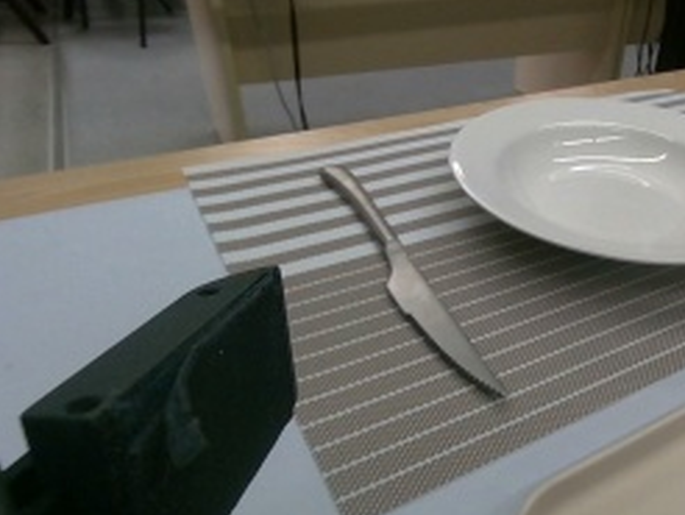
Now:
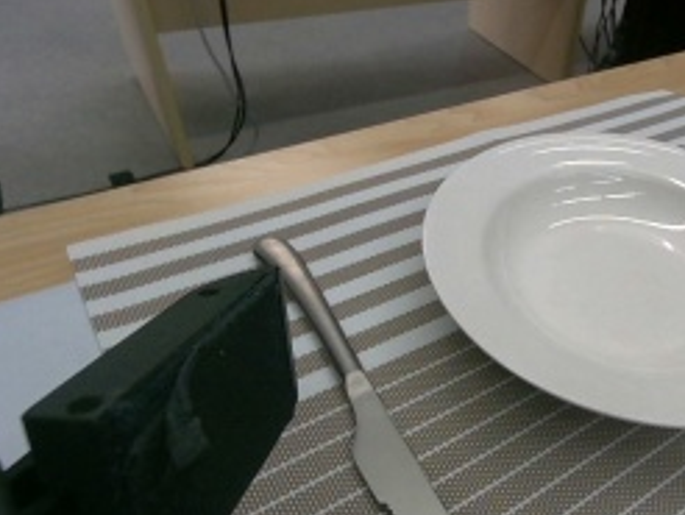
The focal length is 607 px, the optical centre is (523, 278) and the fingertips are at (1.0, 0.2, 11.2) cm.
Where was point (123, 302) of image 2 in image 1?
[225, 199]
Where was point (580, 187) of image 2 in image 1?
[577, 133]
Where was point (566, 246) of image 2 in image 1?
[564, 170]
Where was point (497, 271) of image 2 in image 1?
[508, 183]
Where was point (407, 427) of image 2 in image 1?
[431, 278]
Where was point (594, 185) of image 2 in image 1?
[588, 132]
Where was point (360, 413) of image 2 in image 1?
[395, 264]
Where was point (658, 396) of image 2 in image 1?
[630, 245]
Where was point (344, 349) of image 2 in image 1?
[386, 231]
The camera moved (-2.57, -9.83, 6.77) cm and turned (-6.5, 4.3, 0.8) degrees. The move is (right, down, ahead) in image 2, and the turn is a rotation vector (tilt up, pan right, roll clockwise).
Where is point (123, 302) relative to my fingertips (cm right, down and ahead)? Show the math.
Same point in image 1: (225, 199)
Lens distortion: small
With the camera's turn undone = (225, 199) rotated by (6.5, -4.3, -0.8) degrees = (157, 128)
Shift in y = 128 - 302 = -174 px
Pixels from centre = 128 - 278 = -150 px
Depth = (focal length * move down - pixels from centre * move ahead) / shift = (607 * (-9.83) - (-150) * 6.77) / (-174) = (-5966.81 - (-1015.5)) / (-174) = -4951.31 / (-174) = 28.5 cm
Right of the camera: about -19.0 cm
Down from the camera: about 1.1 cm
From the fingertips = (right, down, depth) - fingertips = (-19.0, 1.1, 28.5) - (1.0, 0.2, 11.2) = (-20.0, 0.9, 17.3) cm
Would the fingertips close on that exact spot? no
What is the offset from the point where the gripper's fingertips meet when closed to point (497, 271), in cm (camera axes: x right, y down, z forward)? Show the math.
Same point in image 1: (508, 183)
Lens distortion: small
With the camera's turn undone = (508, 183) rotated by (6.5, -4.3, -0.8) degrees = (459, 111)
Shift in y = 111 - 271 = -160 px
Pixels from centre = 111 - 278 = -167 px
Depth = (focal length * move down - pixels from centre * move ahead) / shift = (607 * (-9.83) - (-167) * 6.77) / (-160) = (-5966.81 - (-1130.59)) / (-160) = -4836.22 / (-160) = 30.2 cm
Right of the camera = (x - centre x) * depth / focal length = (497 - 523) * 30.2 / 607 = -1.3 cm
Down from the camera = (y - centre y) * depth / focal length = (271 - 278) * 30.2 / 607 = -0.3 cm
From the fingertips = (right, down, depth) - fingertips = (-1.3, -0.3, 30.2) - (1.0, 0.2, 11.2) = (-2.3, -0.5, 19.0) cm
Would the fingertips close on that exact spot? no
